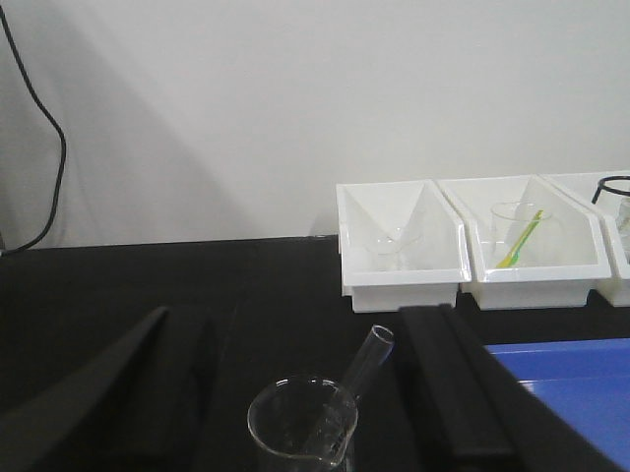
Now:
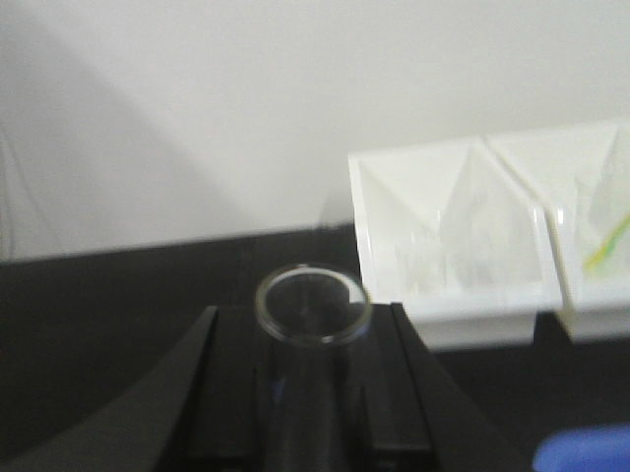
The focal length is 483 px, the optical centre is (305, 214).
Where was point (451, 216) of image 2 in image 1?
[408, 231]
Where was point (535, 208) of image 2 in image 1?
[459, 223]
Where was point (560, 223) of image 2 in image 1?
[475, 233]
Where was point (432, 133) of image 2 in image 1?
[399, 171]
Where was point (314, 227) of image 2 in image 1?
[306, 236]
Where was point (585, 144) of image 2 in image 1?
[505, 186]
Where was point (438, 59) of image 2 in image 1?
[406, 118]
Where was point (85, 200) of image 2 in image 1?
[129, 202]
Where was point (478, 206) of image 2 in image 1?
[426, 222]
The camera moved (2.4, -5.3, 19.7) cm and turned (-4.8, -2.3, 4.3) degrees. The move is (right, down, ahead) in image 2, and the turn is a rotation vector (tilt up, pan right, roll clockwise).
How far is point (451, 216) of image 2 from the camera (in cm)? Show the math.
In image 1: (408, 231)
Lens distortion: small
Corrected for the turn = (408, 231) rotated by (4.8, 2.3, -4.3) degrees = (428, 182)
Shift in y = 182 − 216 = -34 px
Pixels from centre = 182 − 214 = -32 px
Depth = (focal length × move down − pixels from centre × move ahead) / shift = (483 × (-5.3) − (-32) × 19.7) / (-34) = (-2559.9 − (-630.4)) / (-34) = -1929.5 / (-34) = 56.8 cm
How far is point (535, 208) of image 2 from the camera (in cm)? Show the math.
In image 1: (459, 223)
Lens distortion: small
Corrected for the turn = (459, 223) rotated by (4.8, 2.3, -4.3) degrees = (480, 170)
Shift in x = 480 − 535 = -55 px
Pixels from centre = 480 − 305 = 175 px
Depth = (focal length × move right − pixels from centre × move ahead) / shift = (483 × 2.4 − 175 × 19.7) / (-55) = (1159.2 − 3447.5) / (-55) = -2288.3 / (-55) = 41.6 cm
